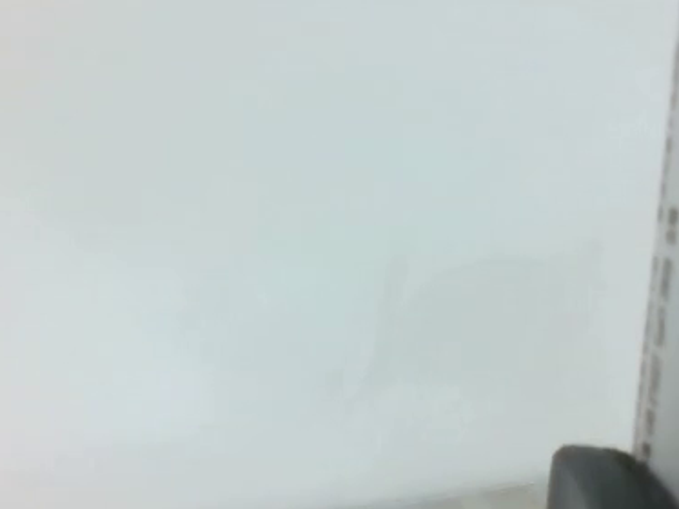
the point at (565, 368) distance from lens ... 60.2 cm.
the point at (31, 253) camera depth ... 44.9 cm.
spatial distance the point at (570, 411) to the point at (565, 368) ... 2.9 cm.
